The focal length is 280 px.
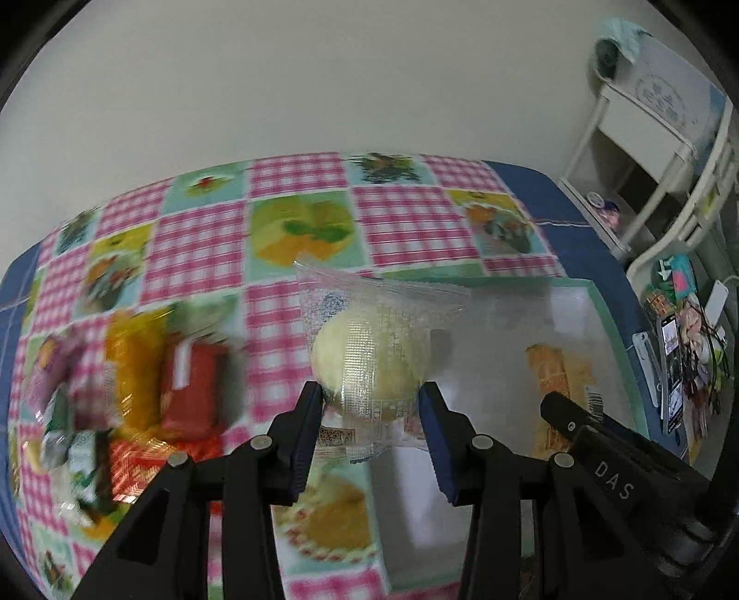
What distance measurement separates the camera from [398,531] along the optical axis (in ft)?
0.510

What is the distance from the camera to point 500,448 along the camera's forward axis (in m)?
0.071

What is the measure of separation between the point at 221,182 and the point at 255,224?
103 mm

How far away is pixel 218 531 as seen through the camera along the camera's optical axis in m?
0.139

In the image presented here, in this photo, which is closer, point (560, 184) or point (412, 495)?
point (412, 495)

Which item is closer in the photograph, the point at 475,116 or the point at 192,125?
the point at 192,125

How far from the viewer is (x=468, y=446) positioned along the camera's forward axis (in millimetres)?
75

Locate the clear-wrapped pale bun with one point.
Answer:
[370, 365]

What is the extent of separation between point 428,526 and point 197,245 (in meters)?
0.330

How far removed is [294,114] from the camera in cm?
29.2

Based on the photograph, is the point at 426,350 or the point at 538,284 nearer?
the point at 426,350

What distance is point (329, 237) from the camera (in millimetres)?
275

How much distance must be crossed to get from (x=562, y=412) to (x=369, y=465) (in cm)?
13.1

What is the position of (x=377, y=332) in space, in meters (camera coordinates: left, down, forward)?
(-0.004, 0.006, 0.118)

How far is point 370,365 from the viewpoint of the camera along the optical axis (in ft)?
0.374

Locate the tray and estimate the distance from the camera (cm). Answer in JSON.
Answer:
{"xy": [596, 303], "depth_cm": 25.8}

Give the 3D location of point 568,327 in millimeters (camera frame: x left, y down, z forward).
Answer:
(-219, 11, 255)

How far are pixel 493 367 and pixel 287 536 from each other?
0.691ft

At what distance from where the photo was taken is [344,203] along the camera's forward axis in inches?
11.79
